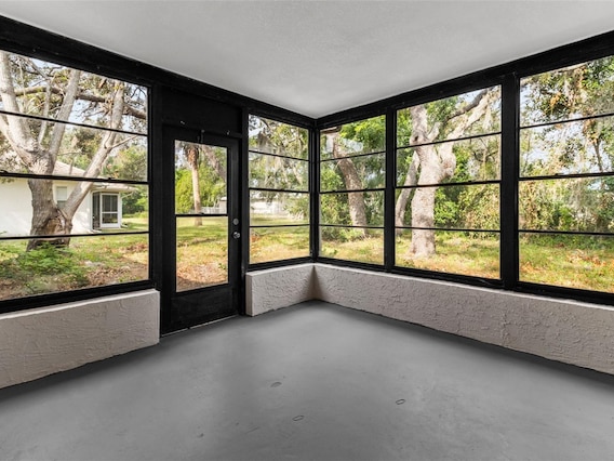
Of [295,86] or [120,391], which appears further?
[295,86]

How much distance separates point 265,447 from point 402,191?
355cm

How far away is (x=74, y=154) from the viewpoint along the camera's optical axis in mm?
3114

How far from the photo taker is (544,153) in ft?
11.1

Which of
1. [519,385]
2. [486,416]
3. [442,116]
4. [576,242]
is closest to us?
[486,416]

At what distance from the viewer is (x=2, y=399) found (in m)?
2.44

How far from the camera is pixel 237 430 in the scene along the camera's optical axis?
2.07 m

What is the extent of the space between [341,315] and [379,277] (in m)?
0.75

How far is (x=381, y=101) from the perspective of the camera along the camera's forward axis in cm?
454

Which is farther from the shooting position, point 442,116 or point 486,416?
point 442,116

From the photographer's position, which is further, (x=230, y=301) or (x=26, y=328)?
(x=230, y=301)

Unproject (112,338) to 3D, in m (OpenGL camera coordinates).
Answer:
(-1.89, -1.05, -3.15)

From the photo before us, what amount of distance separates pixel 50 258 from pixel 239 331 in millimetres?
2021

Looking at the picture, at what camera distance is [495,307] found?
342 cm

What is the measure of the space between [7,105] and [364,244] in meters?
4.31

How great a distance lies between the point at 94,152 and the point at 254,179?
6.55 feet

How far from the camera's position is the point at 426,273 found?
4.12m

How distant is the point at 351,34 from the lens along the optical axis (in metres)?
2.83

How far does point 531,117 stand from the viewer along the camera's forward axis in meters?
3.43

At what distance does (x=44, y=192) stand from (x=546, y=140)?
4.99 meters

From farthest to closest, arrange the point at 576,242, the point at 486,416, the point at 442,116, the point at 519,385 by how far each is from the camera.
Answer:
1. the point at 442,116
2. the point at 576,242
3. the point at 519,385
4. the point at 486,416

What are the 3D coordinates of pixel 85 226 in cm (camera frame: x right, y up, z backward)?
(-215, 4, -316)

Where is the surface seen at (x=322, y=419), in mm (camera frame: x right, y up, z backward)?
(107, -1278, -2185)
